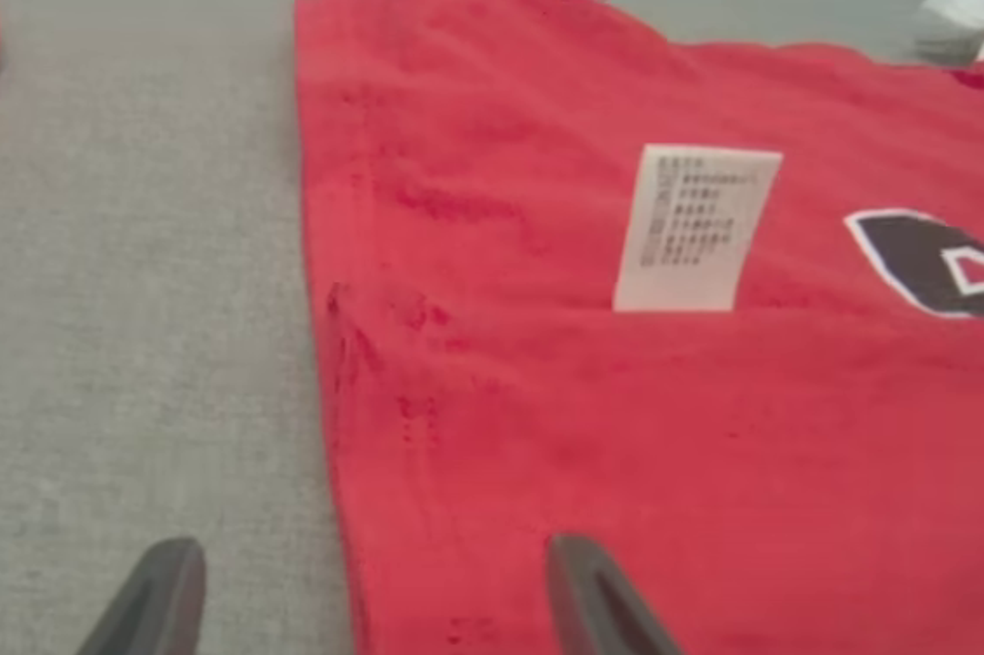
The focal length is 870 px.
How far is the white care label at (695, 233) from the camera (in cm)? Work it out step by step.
Real size ≈ 3.1 cm
Edge pixels: (680, 311), (713, 149)
Size in pixels = √((713 - 680)² + (311 - 149)²) = 165 px
Depth = focal length · real size / size in pixels = 870 · 3.1 / 165 = 16.3 cm
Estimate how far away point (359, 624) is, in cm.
12.8
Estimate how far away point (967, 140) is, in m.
0.266
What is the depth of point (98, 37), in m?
0.262
